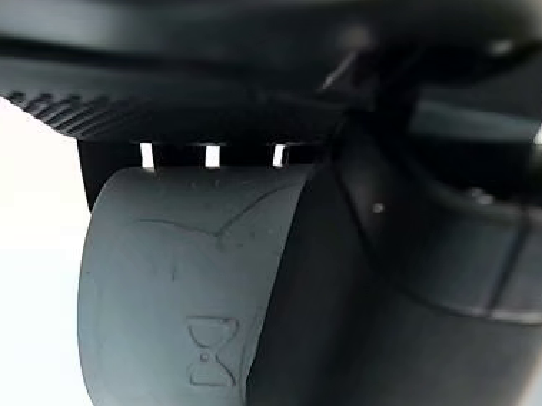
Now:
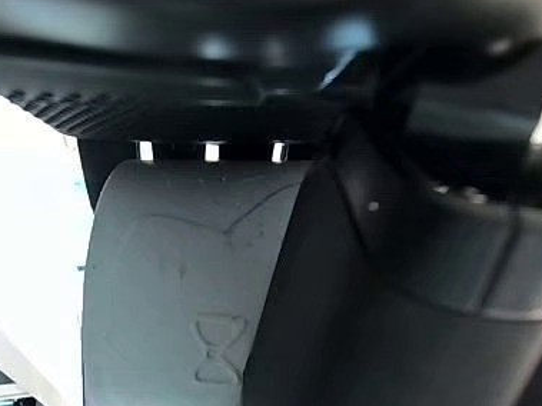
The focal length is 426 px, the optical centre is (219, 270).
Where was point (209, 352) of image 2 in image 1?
moved
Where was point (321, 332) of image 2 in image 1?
on the gripper
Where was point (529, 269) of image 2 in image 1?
on the gripper
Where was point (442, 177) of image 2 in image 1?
on the gripper
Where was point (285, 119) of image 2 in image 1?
on the gripper
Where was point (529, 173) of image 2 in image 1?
on the gripper
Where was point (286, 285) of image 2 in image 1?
on the gripper
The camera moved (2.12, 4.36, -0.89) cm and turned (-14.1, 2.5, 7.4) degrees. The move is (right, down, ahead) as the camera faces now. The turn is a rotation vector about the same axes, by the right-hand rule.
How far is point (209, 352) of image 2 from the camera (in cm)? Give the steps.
Match in image 1: it moved, so can't triangulate
Depth by eye ≈ 7.9 cm
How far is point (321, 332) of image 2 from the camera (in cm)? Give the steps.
Match in image 1: it moves with the camera, so can't triangulate
Depth by eye ≈ 5.0 cm
